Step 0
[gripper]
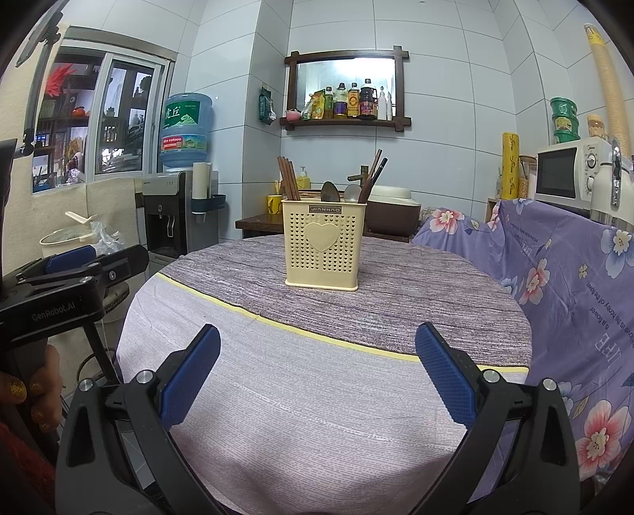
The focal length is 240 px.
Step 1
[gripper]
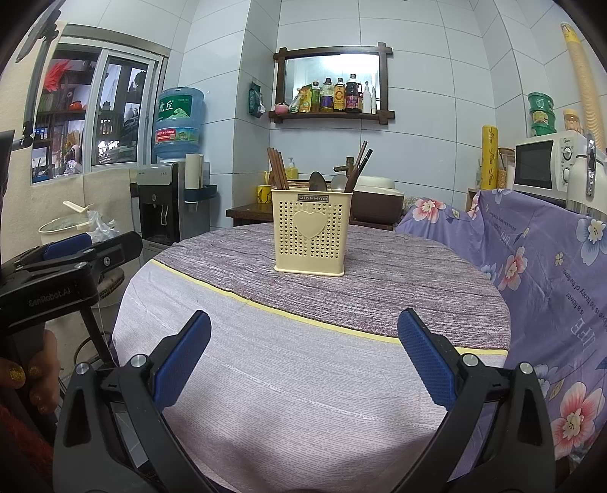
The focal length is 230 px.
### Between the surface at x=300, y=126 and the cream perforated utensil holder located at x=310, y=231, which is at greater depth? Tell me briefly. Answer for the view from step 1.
Farther: the surface at x=300, y=126

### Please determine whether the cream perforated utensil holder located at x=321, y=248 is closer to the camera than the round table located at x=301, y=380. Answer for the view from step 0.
no

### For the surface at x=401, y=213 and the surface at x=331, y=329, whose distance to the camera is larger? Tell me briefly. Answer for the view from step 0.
The surface at x=401, y=213 is further away.

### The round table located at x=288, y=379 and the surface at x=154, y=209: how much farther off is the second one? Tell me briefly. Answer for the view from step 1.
Just about 83.7 centimetres.

